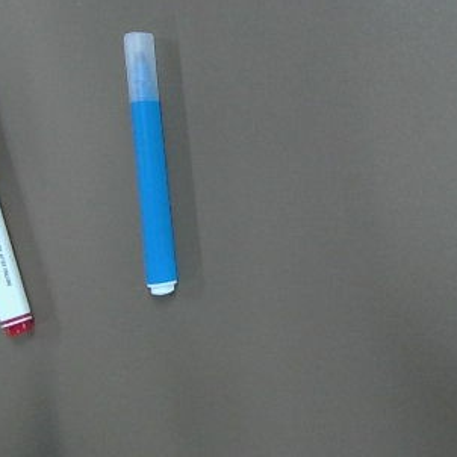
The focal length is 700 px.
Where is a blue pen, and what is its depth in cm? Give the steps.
Position in the image: (138, 44)
Edges: (138, 31), (163, 293)
Apparent size = sqrt((163 - 138)^2 + (293 - 31)^2) = 263 px
Real size: about 13.4 cm
Distance = focal length * real size / apparent size = 700 * 13.4 / 263 = 35.7 cm
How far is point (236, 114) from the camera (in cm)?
35.7
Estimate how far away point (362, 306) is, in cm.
34.3
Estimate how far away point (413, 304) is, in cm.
33.9
